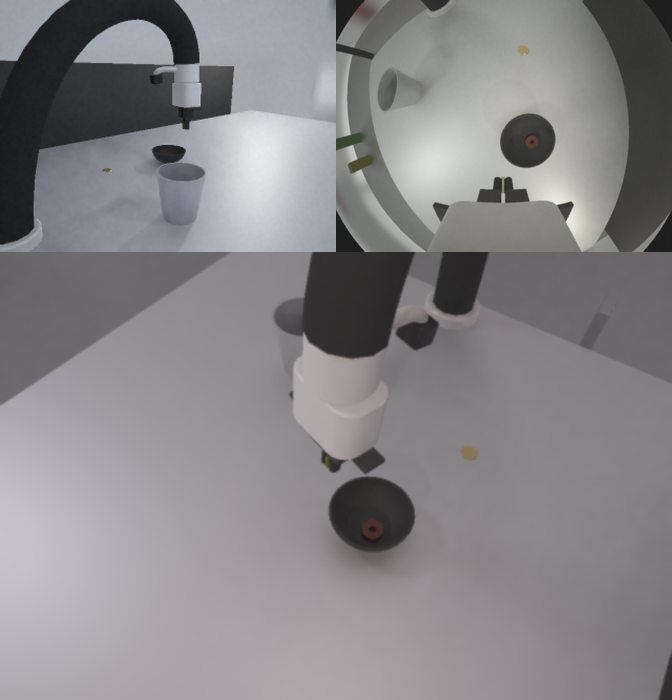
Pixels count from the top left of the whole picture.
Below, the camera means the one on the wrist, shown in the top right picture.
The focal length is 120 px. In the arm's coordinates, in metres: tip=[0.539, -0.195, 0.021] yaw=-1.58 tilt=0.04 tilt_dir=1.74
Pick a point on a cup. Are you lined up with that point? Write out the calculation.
Cup: at (403, 92)
Spot straight below the gripper: (504, 152)
Offset right in the image: about -0.188 m
Offset up in the image: about 0.127 m
Image right, in the arm's axes = (cos(yaw), sin(yaw)) = (cos(-1.58), sin(-1.58)) = (-0.009, -1.000)
Image up, in the arm's axes = (-sin(yaw), cos(yaw)) = (1.000, -0.009)
Move = offset right * image right + offset up * image up = -0.188 * (-0.009, -1.000) + 0.127 * (1.000, -0.009) = (0.129, 0.187) m
Goal = tip + move = (0.539, -0.195) + (0.129, 0.187) = (0.668, -0.008) m
Length of the move = sqrt(0.129^2 + 0.187^2) = 0.227 m
Lined up (within 0.02 m)? 0.227 >= 0.02, so no
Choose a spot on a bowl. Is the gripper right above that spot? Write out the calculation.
Bowl: at (517, 138)
Spot straight below the gripper: (504, 152)
Offset right in the image: about 0.026 m
Offset up in the image: about 0.031 m
Image right, in the arm's axes = (cos(yaw), sin(yaw)) = (cos(-1.58), sin(-1.58)) = (-0.009, -1.000)
Image up, in the arm's axes = (-sin(yaw), cos(yaw)) = (1.000, -0.009)
Move = offset right * image right + offset up * image up = 0.026 * (-0.009, -1.000) + 0.031 * (1.000, -0.009) = (0.031, -0.026) m
Goal = tip + move = (0.539, -0.195) + (0.031, -0.026) = (0.570, -0.221) m
Length of the move = sqrt(0.031^2 + (-0.026)^2) = 0.040 m
Lined up (within 0.02 m)? 0.040 >= 0.02, so no
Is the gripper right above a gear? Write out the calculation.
Gear: at (533, 143)
Spot straight below the gripper: (504, 152)
Offset right in the image: about 0.055 m
Offset up in the image: about 0.022 m
Image right, in the arm's axes = (cos(yaw), sin(yaw)) = (cos(-1.58), sin(-1.58)) = (-0.009, -1.000)
Image up, in the arm's axes = (-sin(yaw), cos(yaw)) = (1.000, -0.009)
Move = offset right * image right + offset up * image up = 0.055 * (-0.009, -1.000) + 0.022 * (1.000, -0.009) = (0.022, -0.055) m
Goal = tip + move = (0.539, -0.195) + (0.022, -0.055) = (0.561, -0.250) m
Length of the move = sqrt(0.022^2 + (-0.055)^2) = 0.059 m
Lined up (within 0.02 m)? 0.059 >= 0.02, so no
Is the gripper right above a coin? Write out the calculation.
Coin: at (523, 50)
Spot straight below the gripper: (504, 152)
Offset right in the image: about 0.039 m
Offset up in the image: about 0.211 m
Image right, in the arm's axes = (cos(yaw), sin(yaw)) = (cos(-1.58), sin(-1.58)) = (-0.009, -1.000)
Image up, in the arm's axes = (-sin(yaw), cos(yaw)) = (1.000, -0.009)
Move = offset right * image right + offset up * image up = 0.039 * (-0.009, -1.000) + 0.211 * (1.000, -0.009) = (0.211, -0.041) m
Goal = tip + move = (0.539, -0.195) + (0.211, -0.041) = (0.750, -0.236) m
Length of the move = sqrt(0.211^2 + (-0.041)^2) = 0.215 m
Lined up (within 0.02 m)? 0.215 >= 0.02, so no
